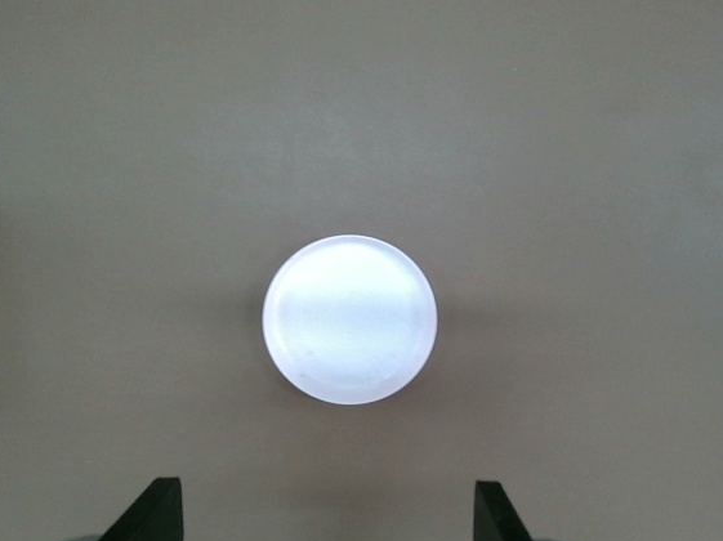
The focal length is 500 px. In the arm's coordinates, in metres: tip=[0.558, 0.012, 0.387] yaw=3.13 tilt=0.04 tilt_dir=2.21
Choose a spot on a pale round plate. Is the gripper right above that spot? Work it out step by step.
Pale round plate: at (349, 317)
Spot straight below the gripper: (342, 312)
Error right in the picture ≈ 0.008 m
Error up in the picture ≈ -0.005 m
Picture right, in the arm's axes = (cos(yaw), sin(yaw)) = (cos(3.13), sin(3.13)) = (-1.000, 0.012)
Picture up, in the arm's axes = (-sin(yaw), cos(yaw)) = (-0.012, -1.000)
Move = error right × picture right + error up × picture up = 0.008 × (-1.000, 0.012) + (-0.005) × (-0.012, -1.000) = (-0.008, 0.005) m
New position = tip + move = (0.558, 0.012) + (-0.008, 0.005) = (0.550, 0.017) m
Distance to move = √((-0.008)² + 0.005²) = 0.009 m
Lined up (within 0.02 m)? 0.009 < 0.02, so yes
